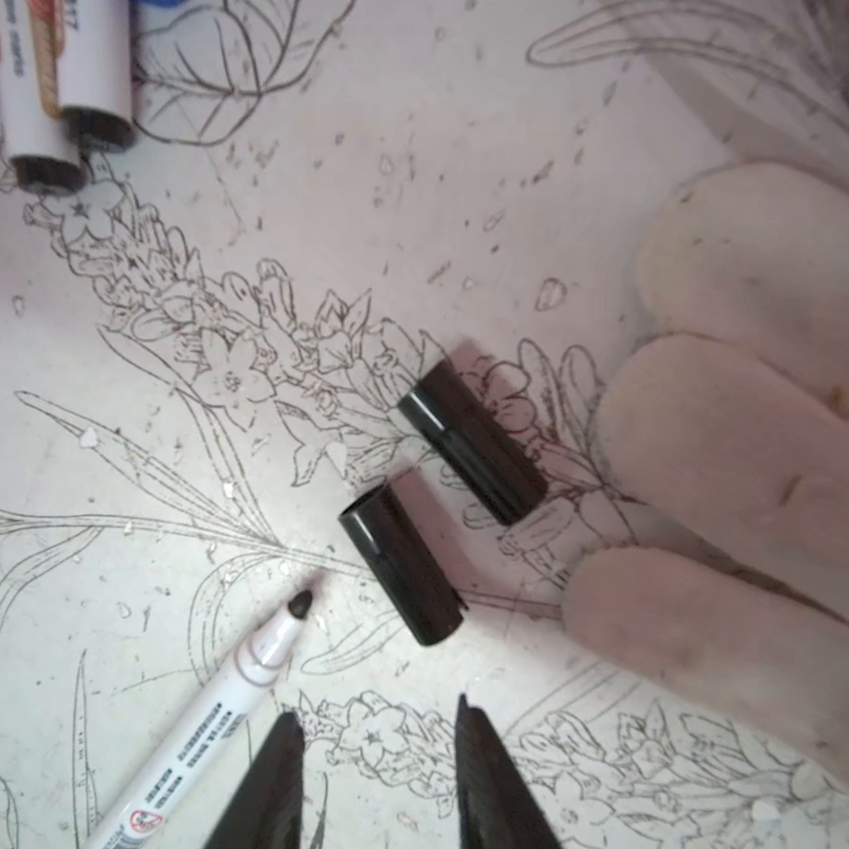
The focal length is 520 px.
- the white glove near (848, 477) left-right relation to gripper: right
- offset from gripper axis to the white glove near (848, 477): right: 8.7 centimeters; up: 4.1 centimeters
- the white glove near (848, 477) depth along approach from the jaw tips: 1.9 centimeters
